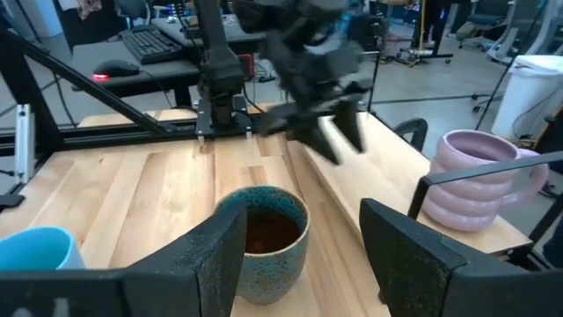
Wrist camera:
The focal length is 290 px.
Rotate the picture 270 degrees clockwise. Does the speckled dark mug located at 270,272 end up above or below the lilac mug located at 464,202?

below

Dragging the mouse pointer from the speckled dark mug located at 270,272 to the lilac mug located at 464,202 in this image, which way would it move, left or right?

right

